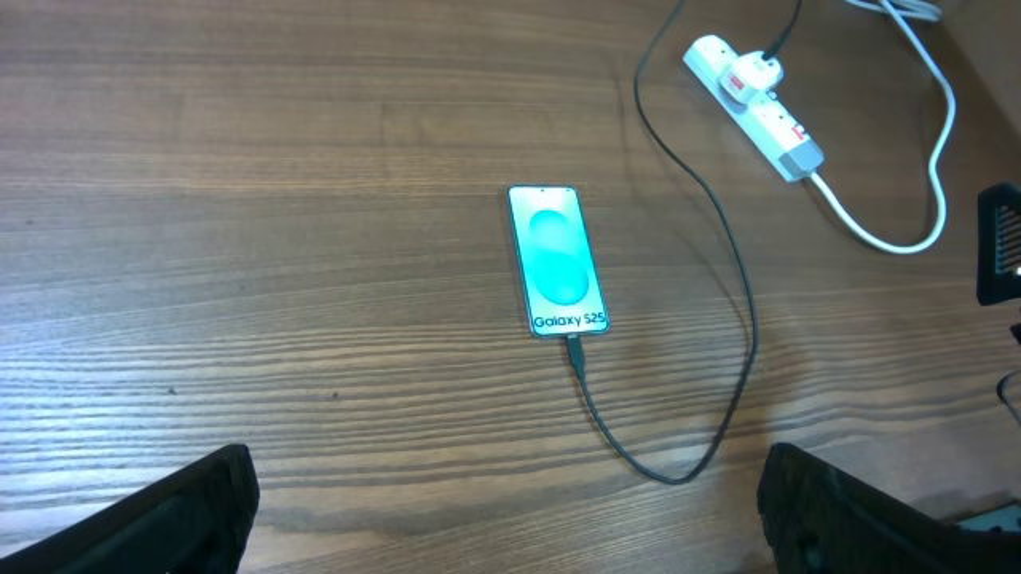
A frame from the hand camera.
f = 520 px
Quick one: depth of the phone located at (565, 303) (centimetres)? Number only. 43.9
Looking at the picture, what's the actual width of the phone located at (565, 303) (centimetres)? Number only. 6.7
